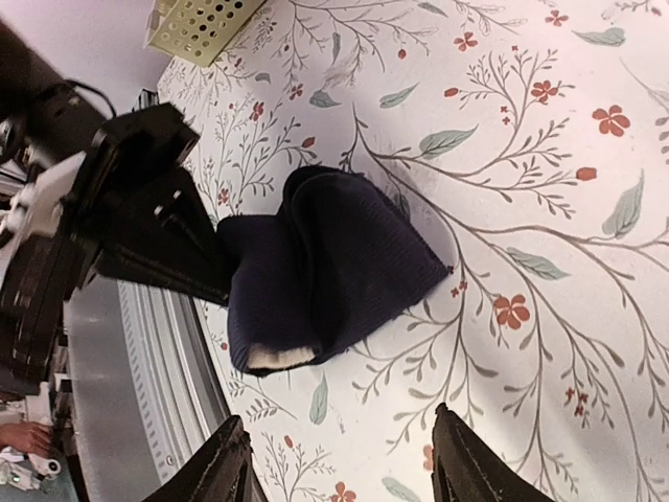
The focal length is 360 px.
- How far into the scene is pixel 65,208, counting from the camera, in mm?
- about 136 mm
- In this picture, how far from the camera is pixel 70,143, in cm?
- about 13.7 cm
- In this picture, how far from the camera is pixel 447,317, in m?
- about 0.150 m
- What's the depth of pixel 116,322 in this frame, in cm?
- about 40.1 cm
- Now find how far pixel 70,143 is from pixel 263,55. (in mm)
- about 216 mm
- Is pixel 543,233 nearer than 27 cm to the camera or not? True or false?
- true
